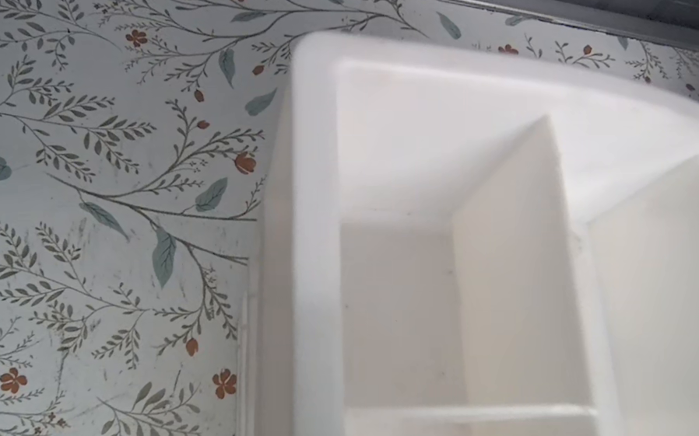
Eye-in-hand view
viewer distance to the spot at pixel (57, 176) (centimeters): 35.2
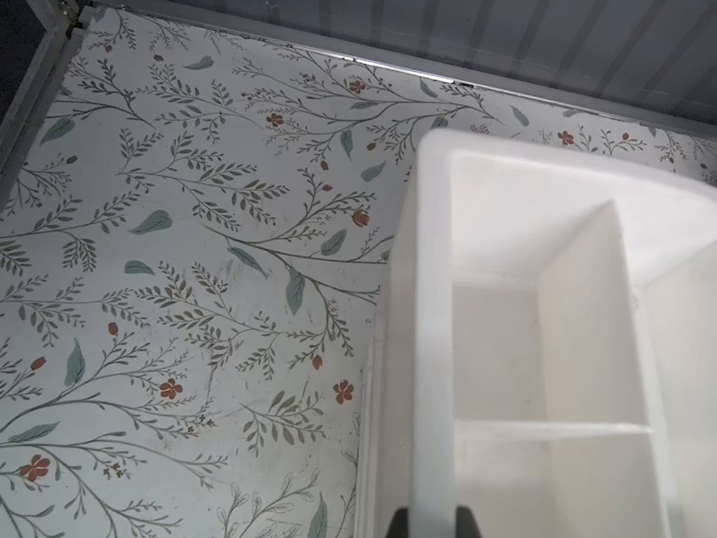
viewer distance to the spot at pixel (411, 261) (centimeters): 10.7
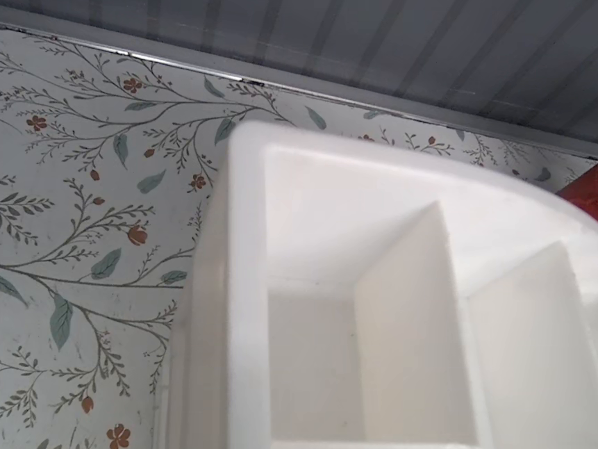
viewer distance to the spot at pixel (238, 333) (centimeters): 10.0
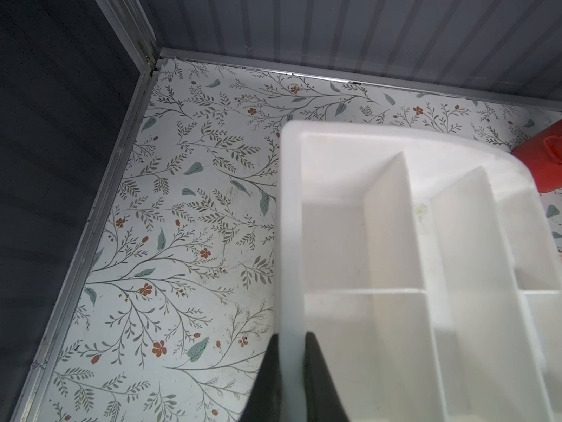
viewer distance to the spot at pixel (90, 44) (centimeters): 38.8
